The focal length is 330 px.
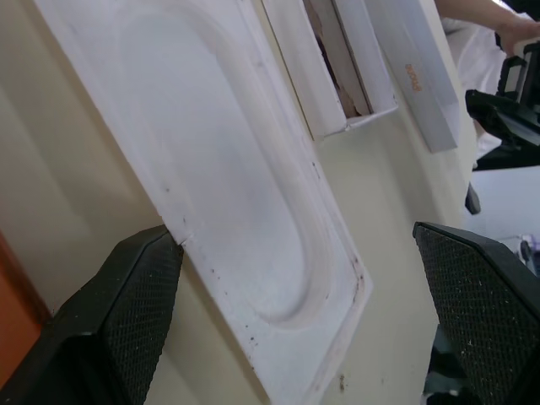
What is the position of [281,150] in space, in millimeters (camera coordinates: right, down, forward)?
(5, -25, 152)

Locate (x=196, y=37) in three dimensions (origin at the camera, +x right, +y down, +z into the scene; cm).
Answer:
(-2.9, -6.5, 12.8)

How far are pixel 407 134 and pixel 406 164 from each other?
0.123ft

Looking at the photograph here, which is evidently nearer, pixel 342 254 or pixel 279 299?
pixel 279 299

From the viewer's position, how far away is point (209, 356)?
101 millimetres

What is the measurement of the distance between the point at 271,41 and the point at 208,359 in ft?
0.494

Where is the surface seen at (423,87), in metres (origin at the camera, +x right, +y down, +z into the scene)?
(0.155, -0.119, 0.334)

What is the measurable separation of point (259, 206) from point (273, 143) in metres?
0.032

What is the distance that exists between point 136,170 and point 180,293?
3.8 centimetres

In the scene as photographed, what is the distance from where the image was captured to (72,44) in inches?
3.50

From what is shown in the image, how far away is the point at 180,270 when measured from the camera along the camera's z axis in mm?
97

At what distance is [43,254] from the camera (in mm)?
77

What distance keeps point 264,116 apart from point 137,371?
112mm

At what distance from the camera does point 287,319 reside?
13.0cm

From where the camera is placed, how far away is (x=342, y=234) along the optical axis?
175mm

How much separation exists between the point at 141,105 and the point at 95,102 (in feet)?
0.043

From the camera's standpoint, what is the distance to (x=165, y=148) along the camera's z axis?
0.103 m

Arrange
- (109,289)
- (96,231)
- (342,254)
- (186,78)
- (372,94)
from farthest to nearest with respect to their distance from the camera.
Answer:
(372,94) → (342,254) → (186,78) → (96,231) → (109,289)

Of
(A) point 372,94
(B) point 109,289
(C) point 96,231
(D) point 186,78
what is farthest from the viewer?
(A) point 372,94

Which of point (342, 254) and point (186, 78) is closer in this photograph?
point (186, 78)

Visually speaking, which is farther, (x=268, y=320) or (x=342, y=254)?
(x=342, y=254)

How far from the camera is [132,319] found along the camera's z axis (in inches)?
2.53

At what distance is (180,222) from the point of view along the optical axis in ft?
0.325
